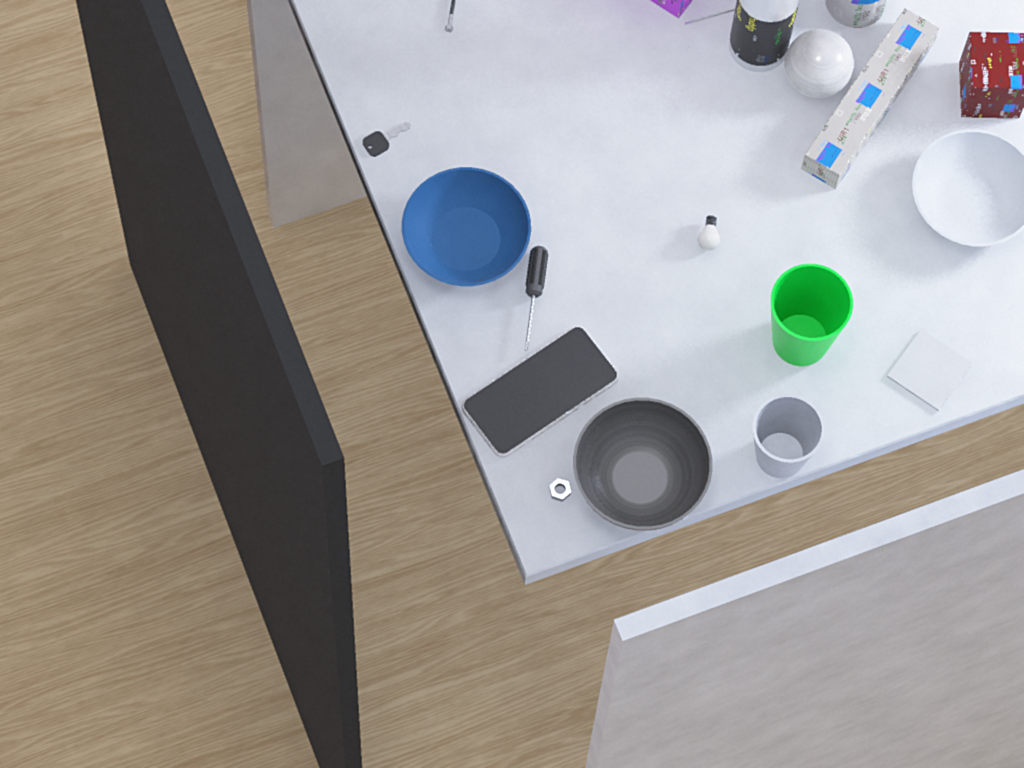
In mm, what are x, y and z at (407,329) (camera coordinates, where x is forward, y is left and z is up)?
(4454, 138, 72)

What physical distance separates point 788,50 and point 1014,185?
0.911 ft

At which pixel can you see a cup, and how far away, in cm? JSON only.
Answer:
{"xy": [786, 434], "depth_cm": 344.9}

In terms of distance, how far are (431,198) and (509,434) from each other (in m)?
0.27

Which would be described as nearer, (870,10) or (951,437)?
(870,10)

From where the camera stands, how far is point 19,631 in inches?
169.04

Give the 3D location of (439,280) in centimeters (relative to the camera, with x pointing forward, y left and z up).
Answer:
(346.3, 7.5, 10.7)

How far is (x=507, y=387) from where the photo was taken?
11.334 ft

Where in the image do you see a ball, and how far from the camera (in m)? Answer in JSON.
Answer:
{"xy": [819, 63], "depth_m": 3.527}

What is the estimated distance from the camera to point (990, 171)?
3558 mm

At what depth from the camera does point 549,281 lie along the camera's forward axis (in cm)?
350.6

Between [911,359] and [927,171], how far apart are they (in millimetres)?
209

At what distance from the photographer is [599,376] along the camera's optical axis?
346.2cm

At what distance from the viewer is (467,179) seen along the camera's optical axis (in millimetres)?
3516

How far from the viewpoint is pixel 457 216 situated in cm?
352.5

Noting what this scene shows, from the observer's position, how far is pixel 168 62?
294.5 cm

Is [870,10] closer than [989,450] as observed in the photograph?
Yes

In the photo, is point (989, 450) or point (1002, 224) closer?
point (1002, 224)

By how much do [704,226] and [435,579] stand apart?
0.95m
